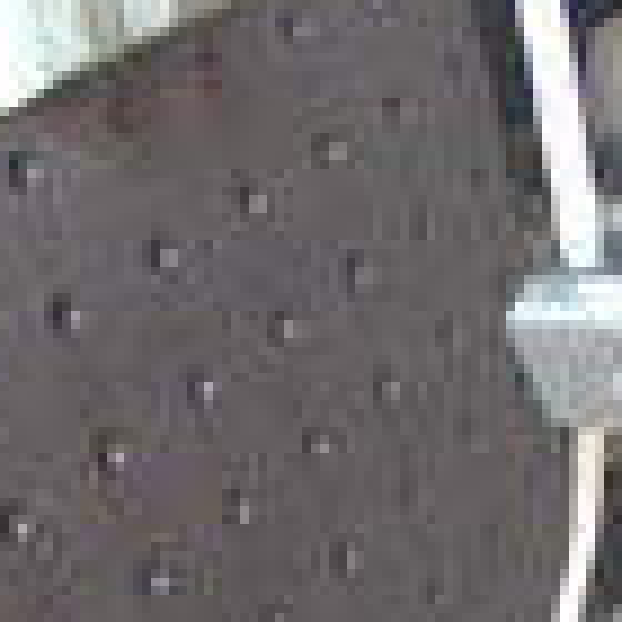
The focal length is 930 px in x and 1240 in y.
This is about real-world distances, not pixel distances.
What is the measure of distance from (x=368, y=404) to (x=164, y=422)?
5.9cm

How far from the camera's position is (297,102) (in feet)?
0.750

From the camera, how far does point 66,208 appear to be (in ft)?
0.641

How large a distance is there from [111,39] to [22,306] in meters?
0.047

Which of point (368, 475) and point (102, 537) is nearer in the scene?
point (102, 537)

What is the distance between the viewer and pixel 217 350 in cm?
21.8

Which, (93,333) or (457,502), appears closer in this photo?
(93,333)

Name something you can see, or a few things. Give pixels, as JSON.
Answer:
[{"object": "cable", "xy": [564, 146]}]

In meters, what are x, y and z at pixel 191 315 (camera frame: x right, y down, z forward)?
(-0.028, 0.001, 0.214)

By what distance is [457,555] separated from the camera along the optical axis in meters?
0.265

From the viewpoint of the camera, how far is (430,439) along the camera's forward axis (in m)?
0.257

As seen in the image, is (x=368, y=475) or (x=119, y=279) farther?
(x=368, y=475)

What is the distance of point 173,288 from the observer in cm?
21.1

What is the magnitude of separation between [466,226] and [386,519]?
0.066 metres

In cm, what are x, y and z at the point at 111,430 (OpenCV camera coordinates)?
(-4.4, 2.0, 20.3)

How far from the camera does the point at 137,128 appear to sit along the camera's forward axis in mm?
204

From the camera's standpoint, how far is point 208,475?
0.218 m

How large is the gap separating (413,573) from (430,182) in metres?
0.082
